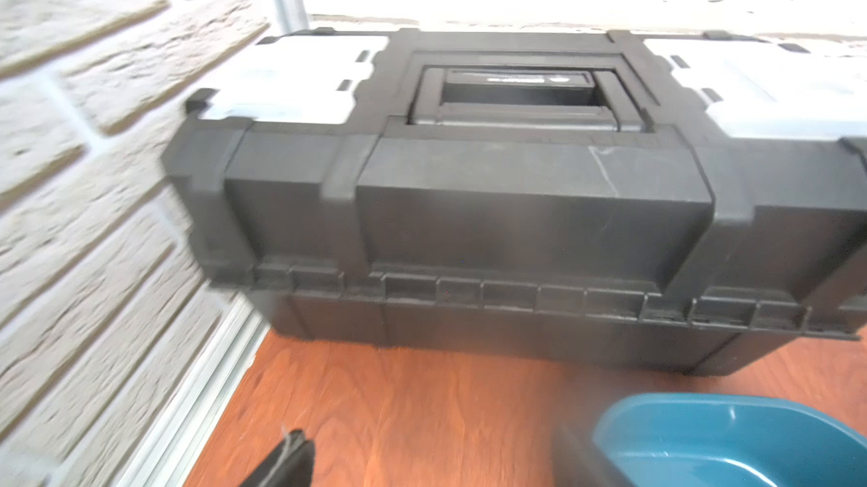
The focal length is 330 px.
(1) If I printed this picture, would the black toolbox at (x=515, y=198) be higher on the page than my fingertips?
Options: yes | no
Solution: yes
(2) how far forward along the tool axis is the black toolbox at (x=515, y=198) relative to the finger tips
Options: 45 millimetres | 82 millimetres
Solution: 82 millimetres
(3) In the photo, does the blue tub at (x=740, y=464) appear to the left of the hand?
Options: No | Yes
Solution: No
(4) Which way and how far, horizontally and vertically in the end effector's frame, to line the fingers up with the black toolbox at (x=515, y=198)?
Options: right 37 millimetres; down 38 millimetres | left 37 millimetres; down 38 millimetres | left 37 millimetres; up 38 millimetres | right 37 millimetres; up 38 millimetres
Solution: right 37 millimetres; up 38 millimetres
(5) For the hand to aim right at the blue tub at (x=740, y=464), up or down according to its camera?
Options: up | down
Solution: down
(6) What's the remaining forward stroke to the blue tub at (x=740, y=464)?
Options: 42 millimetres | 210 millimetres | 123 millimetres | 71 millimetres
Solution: 71 millimetres
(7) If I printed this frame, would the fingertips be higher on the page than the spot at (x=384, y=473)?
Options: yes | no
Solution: yes
